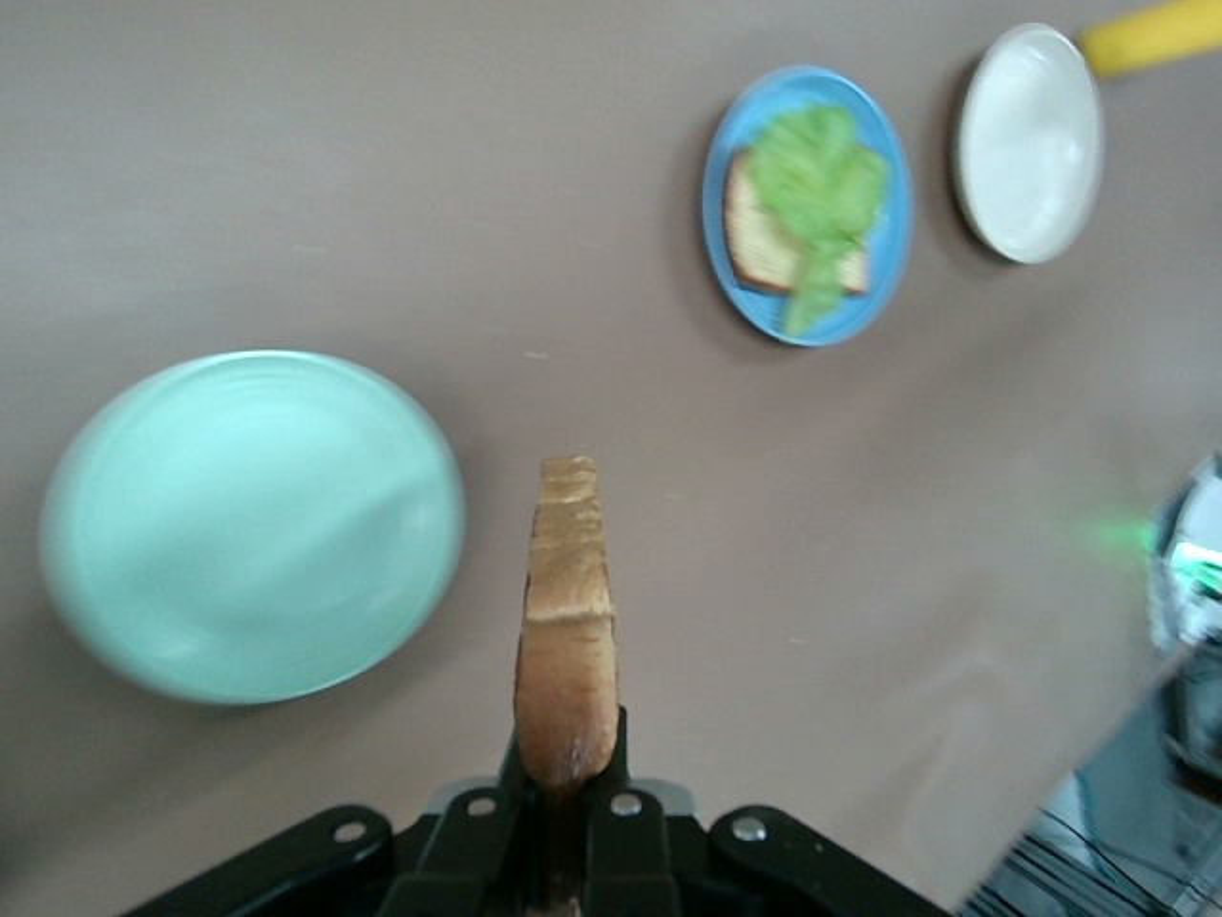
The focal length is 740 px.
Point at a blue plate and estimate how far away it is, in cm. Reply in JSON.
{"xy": [795, 86], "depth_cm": 54.0}
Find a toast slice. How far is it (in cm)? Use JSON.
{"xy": [766, 256], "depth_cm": 54.3}
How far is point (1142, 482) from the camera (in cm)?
90.7
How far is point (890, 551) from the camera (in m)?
0.70
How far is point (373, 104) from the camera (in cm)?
42.0
